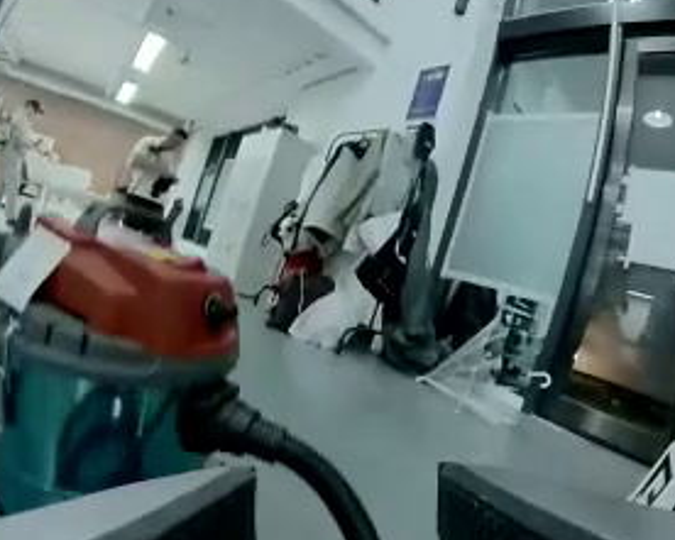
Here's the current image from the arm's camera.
[INFO] vacuum cleaner pixel: (103, 379)
[INFO] Distance (pixel (553, 116), pixel (253, 206)): 9 ft
